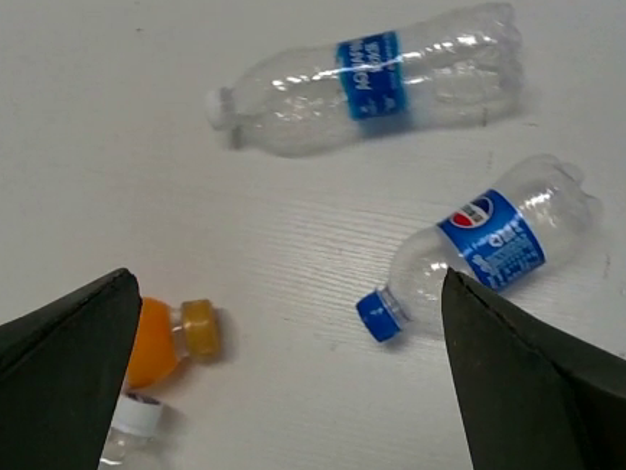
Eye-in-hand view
After a top-bottom mirror of this image, would the Pepsi bottle located at [494, 240] sit in the left or right half?
right

Which side of the Pepsi bottle located at [494, 240] is the inner side, facing the longer blue-labelled bottle located at [371, 84], in the image, right or left?
left

